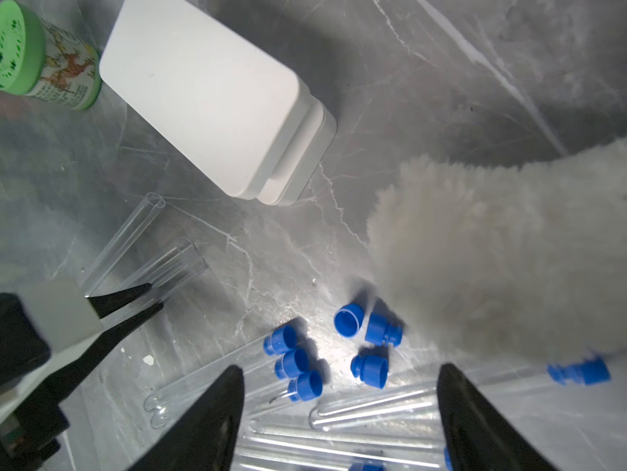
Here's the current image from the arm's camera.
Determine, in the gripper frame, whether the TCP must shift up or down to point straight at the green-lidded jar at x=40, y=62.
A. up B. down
A
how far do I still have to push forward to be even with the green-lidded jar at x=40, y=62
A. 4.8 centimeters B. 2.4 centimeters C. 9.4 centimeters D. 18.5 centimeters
D
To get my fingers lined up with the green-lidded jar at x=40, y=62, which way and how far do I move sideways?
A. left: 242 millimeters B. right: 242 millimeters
A
